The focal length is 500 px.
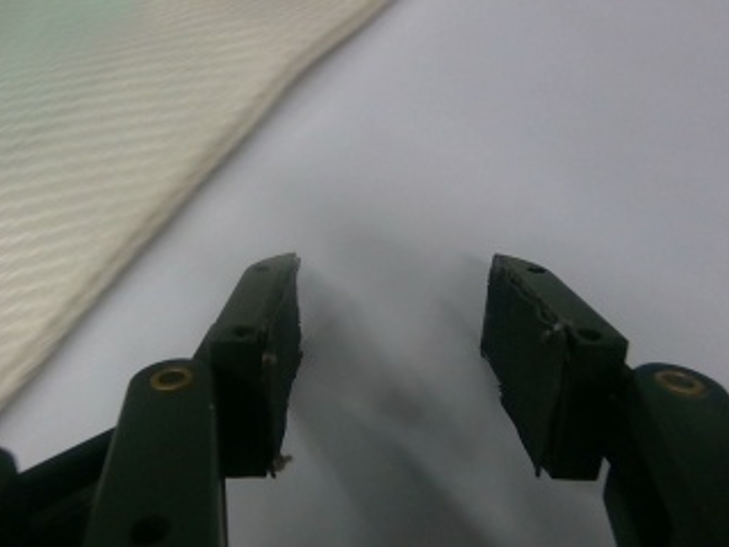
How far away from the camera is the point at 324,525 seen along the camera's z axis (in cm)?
9.9

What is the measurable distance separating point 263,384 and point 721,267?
12.1cm

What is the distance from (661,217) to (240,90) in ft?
0.40

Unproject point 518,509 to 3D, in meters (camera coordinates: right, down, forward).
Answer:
(0.031, 0.048, 0.102)

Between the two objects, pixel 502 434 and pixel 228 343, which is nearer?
pixel 228 343

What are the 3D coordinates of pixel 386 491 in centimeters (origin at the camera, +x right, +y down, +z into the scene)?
(0.4, 4.5, 10.2)

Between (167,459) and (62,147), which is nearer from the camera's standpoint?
(167,459)

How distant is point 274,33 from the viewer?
15.5cm

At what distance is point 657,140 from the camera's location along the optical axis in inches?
5.78

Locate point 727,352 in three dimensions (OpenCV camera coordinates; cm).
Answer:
(8.5, 1.8, 11.9)

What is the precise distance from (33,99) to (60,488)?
0.13 meters

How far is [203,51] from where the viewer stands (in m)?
0.15

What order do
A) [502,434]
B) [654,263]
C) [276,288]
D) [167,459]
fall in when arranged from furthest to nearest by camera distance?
[654,263] → [502,434] → [276,288] → [167,459]

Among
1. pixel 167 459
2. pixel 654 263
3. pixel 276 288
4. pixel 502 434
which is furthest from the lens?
pixel 654 263

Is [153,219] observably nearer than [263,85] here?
Yes

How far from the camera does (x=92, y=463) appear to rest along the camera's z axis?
0.06m

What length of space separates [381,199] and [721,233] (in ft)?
0.29

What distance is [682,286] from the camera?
0.413 feet

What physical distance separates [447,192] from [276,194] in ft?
0.15

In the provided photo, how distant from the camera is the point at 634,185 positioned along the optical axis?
139 mm

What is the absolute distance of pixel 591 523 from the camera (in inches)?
3.98

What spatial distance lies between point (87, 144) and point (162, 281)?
0.159 feet

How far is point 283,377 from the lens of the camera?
8.0 centimetres
